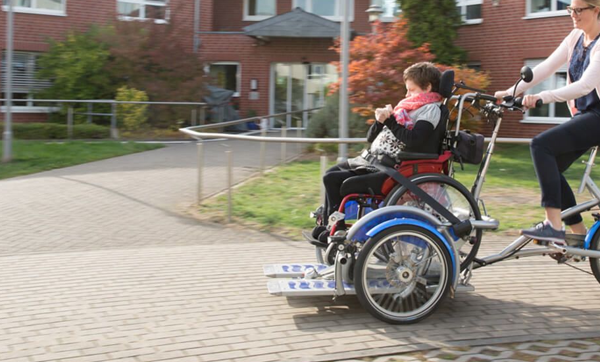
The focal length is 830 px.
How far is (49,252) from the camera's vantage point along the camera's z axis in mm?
7715

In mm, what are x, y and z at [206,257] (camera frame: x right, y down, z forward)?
(-836, 685, 7433)

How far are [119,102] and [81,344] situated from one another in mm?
17017

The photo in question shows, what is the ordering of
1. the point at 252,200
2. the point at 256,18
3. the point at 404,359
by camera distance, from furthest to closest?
the point at 256,18 > the point at 252,200 > the point at 404,359

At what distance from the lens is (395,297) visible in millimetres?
5261

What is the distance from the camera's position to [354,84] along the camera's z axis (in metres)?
17.1

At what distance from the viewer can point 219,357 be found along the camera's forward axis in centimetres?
455

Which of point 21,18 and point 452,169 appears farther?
point 21,18

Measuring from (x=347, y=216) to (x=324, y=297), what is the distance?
679 mm

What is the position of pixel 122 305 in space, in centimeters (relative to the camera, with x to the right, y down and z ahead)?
(-122, 85, 569)

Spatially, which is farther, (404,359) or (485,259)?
(485,259)

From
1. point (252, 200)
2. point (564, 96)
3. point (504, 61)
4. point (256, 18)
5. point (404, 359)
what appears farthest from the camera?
point (256, 18)

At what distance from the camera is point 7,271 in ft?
22.5

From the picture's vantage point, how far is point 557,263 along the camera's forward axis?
6.63 metres

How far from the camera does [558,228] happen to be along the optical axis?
5740 mm

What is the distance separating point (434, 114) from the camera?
5.56m

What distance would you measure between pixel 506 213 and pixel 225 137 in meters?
3.52

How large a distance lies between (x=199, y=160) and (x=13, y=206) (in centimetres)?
239

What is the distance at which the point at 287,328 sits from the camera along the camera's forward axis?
5137 millimetres

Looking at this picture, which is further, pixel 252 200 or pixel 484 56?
pixel 484 56

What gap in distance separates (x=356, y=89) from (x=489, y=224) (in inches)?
462

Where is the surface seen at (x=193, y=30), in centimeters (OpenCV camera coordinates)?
(-361, -509, 2800)

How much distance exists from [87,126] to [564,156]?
1714cm
